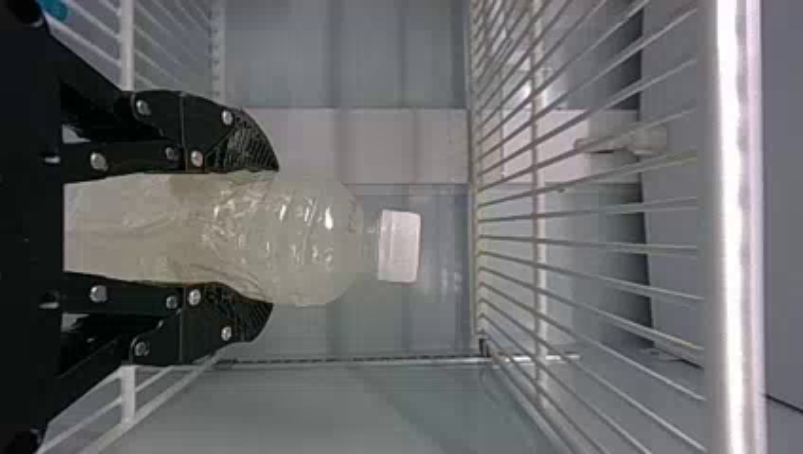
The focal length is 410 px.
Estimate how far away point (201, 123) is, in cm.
13.6
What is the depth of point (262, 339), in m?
0.461
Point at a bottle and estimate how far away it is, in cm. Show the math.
Location: (271, 233)
Opposite edges: (237, 290), (248, 173)
Apparent size = √((248 − 237)² + (290 − 173)²) = 118 px
Real size ≈ 4.4 cm
Distance from the camera = focal length × real size ÷ apparent size = 410 × 4.4 ÷ 118 = 15.3 cm
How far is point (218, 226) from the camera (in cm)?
14.7
